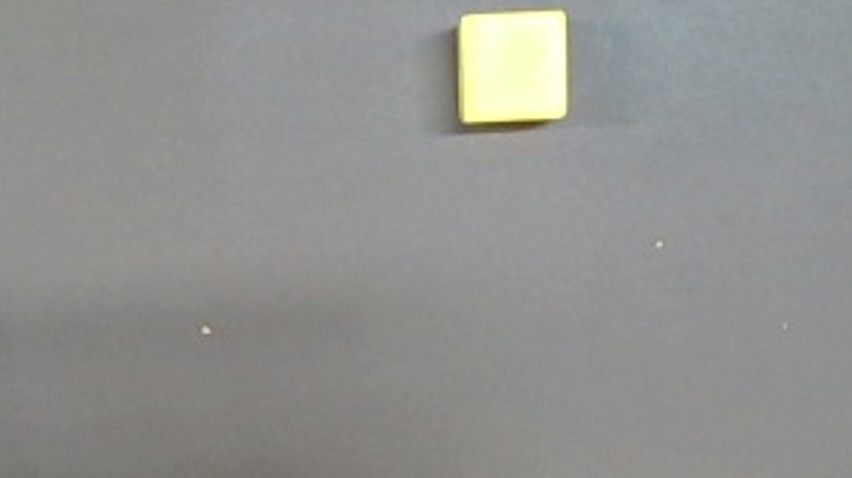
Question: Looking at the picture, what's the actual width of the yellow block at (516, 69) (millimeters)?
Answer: 53

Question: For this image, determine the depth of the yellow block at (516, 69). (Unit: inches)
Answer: 20.6

